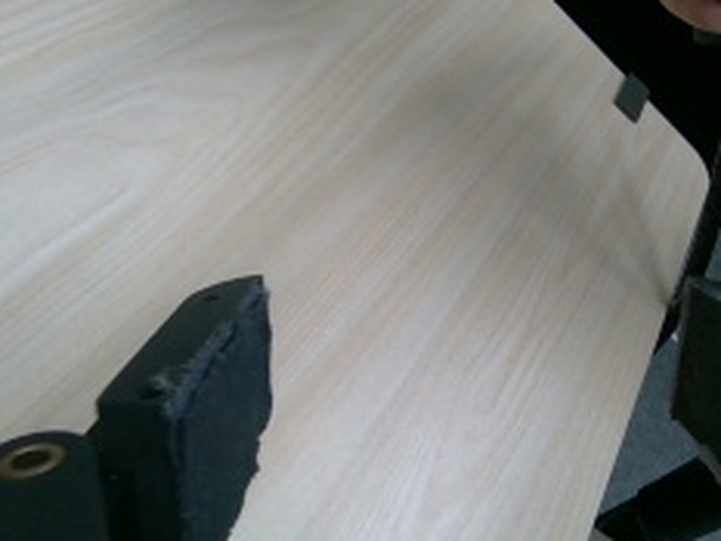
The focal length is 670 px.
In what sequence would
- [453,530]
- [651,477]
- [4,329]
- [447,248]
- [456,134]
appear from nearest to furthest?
1. [4,329]
2. [453,530]
3. [447,248]
4. [456,134]
5. [651,477]

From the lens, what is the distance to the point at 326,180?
0.29 m

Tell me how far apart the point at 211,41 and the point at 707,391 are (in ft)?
0.85

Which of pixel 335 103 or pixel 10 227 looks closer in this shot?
pixel 10 227

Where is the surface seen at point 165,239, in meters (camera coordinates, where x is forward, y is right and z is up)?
(0.244, -0.069, 0.011)

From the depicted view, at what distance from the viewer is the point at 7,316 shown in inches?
8.25

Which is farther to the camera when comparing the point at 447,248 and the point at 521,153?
the point at 521,153

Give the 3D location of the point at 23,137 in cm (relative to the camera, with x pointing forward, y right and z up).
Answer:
(23.7, -11.4, 4.5)

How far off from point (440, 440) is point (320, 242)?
0.09 m

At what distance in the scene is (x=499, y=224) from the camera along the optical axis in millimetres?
330

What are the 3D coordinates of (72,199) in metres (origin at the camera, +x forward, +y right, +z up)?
(0.235, -0.097, 0.024)

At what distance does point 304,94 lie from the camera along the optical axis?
1.007 feet

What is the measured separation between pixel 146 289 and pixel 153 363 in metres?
0.16

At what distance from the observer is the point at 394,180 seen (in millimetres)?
309

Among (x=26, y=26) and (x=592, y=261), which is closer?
(x=26, y=26)

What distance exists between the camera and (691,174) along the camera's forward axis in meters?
0.44

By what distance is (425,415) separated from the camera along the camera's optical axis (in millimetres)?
261

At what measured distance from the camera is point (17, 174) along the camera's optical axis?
0.755 ft

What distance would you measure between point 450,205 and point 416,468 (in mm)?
129

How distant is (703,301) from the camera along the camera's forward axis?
91mm

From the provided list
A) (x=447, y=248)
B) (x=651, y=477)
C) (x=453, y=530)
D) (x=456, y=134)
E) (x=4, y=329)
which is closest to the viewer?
(x=4, y=329)

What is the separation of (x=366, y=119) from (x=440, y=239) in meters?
0.07
